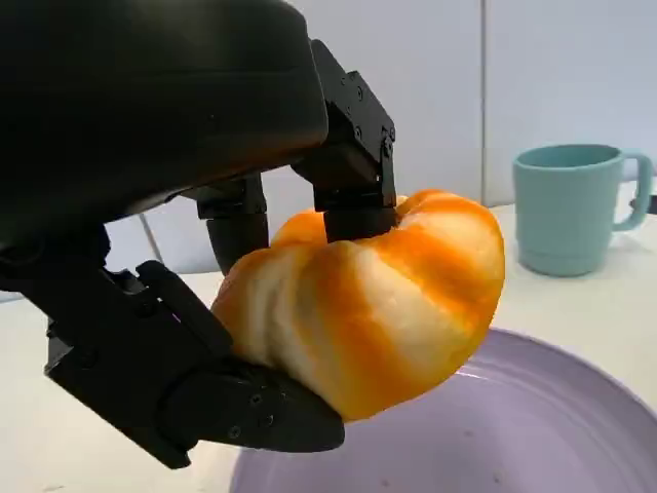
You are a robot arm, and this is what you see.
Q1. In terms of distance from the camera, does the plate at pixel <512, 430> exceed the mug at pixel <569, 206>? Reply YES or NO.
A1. NO

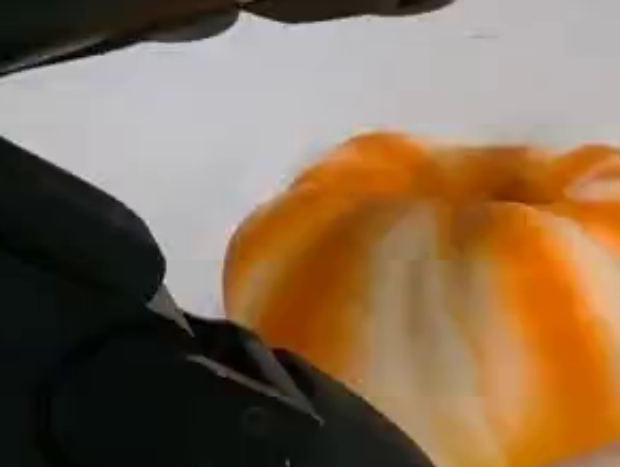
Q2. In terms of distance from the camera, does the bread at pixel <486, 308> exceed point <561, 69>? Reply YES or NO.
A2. NO

